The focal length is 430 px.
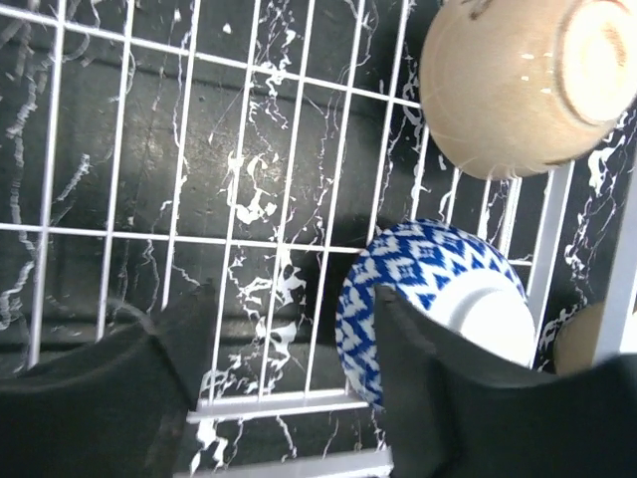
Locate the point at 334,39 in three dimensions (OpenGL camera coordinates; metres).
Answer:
(0.010, 0.122, -0.264)

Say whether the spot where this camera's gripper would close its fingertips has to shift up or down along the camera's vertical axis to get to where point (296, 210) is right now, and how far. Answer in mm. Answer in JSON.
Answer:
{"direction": "up", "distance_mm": 37}

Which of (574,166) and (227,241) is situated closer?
(227,241)

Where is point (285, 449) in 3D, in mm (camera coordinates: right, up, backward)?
(-23, -143, -290)

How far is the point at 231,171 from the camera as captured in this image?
25.1 centimetres

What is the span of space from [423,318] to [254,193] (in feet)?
0.56

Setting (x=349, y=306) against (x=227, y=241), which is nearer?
(x=349, y=306)

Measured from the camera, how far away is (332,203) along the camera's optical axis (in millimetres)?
279

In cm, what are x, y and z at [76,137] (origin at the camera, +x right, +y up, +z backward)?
(-12.4, 5.2, -21.9)

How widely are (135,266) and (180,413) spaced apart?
15.3 centimetres

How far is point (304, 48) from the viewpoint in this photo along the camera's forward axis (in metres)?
0.26

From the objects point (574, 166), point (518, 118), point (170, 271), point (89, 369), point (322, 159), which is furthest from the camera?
point (574, 166)

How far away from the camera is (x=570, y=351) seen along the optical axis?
34.4 centimetres

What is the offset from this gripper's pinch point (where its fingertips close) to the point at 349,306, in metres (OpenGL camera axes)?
(0.026, -0.016, -0.076)

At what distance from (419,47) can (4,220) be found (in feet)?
0.87

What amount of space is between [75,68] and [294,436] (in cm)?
25.6

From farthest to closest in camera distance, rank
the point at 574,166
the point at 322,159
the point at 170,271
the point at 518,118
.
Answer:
the point at 574,166, the point at 322,159, the point at 170,271, the point at 518,118

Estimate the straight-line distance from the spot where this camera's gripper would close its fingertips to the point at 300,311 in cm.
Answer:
13.4

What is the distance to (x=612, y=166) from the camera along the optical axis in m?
0.38

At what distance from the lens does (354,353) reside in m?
0.22

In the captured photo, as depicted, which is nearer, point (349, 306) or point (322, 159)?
point (349, 306)

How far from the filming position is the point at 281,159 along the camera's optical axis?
10.32 inches

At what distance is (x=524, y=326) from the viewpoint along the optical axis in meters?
0.22

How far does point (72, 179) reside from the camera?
221 mm

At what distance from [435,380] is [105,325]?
215 mm

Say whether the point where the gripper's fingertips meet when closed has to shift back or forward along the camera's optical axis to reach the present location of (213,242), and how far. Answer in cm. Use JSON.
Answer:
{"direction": "forward", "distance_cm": 10.4}

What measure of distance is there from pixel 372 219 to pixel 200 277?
118 mm
